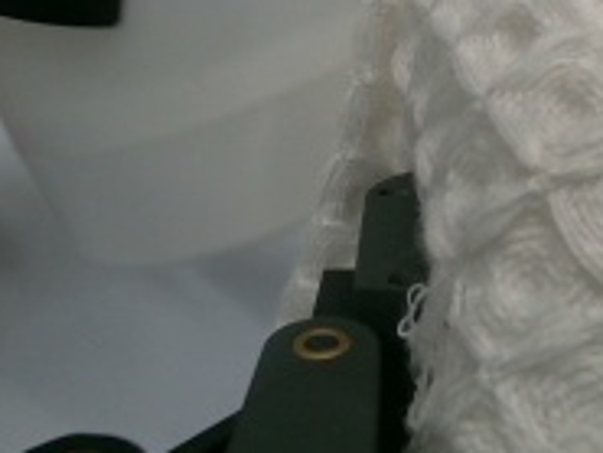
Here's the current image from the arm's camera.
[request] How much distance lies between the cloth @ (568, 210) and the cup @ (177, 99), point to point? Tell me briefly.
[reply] Just about 3.2 in.
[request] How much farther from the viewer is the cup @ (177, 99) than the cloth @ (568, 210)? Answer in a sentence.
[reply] I'd say 2.6 in.
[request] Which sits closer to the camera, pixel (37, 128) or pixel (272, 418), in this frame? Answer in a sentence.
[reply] The nearer one is pixel (272, 418).
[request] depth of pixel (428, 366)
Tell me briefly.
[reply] 2.8 in, roughly.
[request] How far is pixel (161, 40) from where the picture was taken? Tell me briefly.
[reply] Depth: 4.6 in.
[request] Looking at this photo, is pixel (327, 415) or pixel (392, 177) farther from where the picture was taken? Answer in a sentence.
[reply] That would be pixel (392, 177).
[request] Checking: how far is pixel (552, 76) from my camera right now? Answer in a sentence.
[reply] It's about 2.5 in away.
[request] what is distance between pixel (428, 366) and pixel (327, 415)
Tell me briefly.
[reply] roughly 0.4 in
